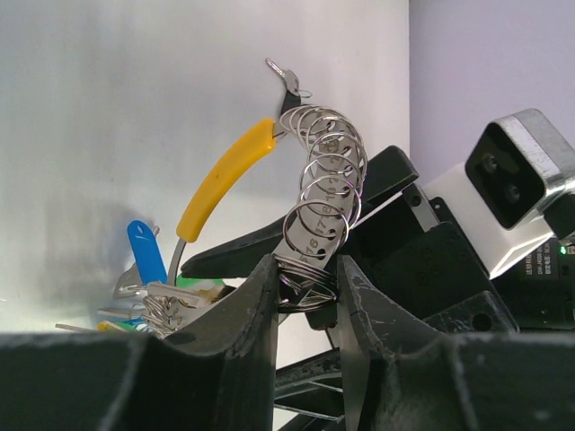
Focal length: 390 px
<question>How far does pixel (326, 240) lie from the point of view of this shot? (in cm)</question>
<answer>13.8 cm, roughly.</answer>
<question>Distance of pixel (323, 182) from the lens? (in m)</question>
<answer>0.139 m or so.</answer>
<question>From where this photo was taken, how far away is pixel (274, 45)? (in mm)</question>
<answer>About 372 mm.</answer>
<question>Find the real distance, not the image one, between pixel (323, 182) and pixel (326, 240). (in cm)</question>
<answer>They're about 2.1 cm apart.</answer>
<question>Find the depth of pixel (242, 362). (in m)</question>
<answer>Approximately 0.065 m.</answer>
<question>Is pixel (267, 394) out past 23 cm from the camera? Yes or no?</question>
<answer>no</answer>
